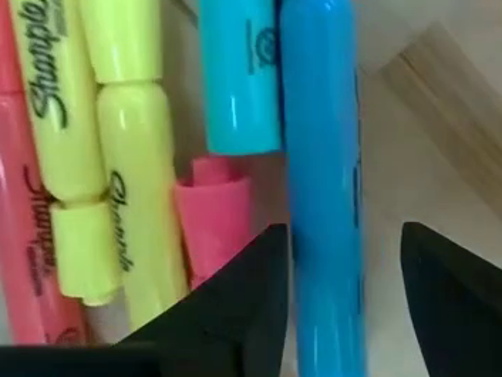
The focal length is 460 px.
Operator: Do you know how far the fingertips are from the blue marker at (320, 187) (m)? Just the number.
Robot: 0.018
